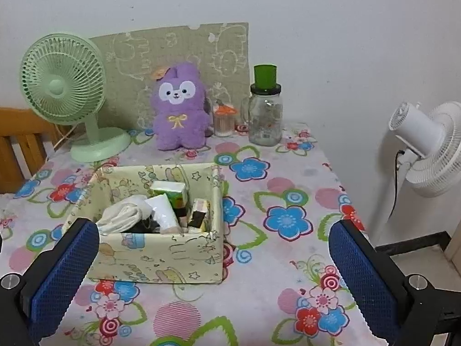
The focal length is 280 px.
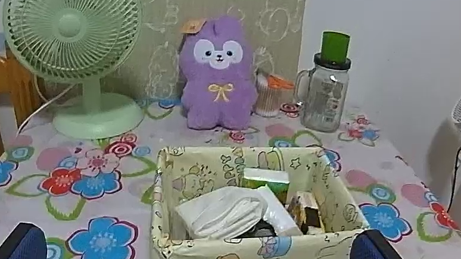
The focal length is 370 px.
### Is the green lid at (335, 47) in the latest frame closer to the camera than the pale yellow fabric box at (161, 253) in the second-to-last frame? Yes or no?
no

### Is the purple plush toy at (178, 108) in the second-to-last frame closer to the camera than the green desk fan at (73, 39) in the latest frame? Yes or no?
no

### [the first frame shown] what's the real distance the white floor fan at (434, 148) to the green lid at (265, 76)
about 20.3 in

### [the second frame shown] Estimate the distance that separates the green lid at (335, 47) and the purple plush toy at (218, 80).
about 8.9 in

